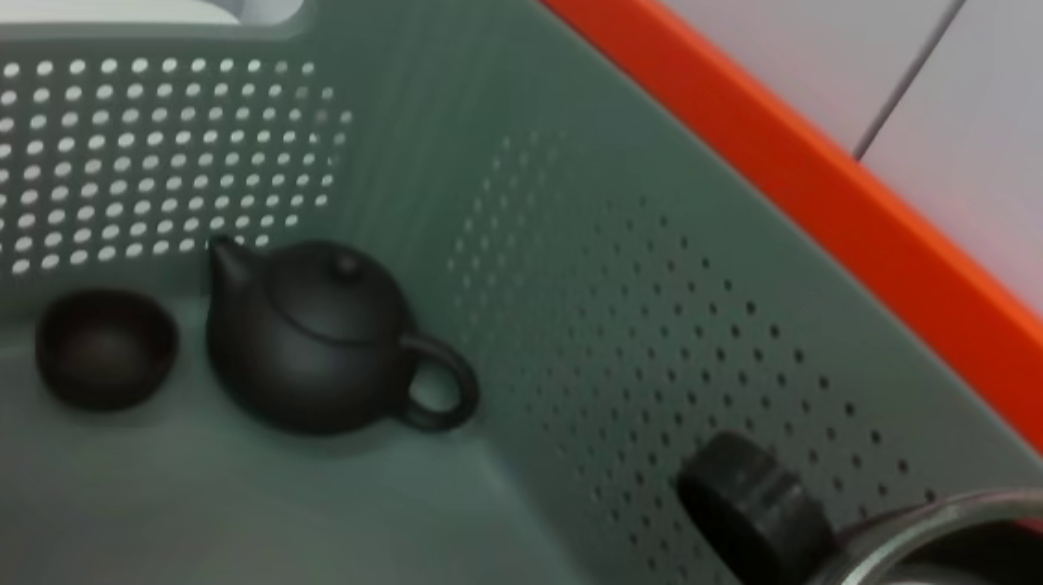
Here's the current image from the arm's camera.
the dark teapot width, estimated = 8 cm
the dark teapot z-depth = 39 cm
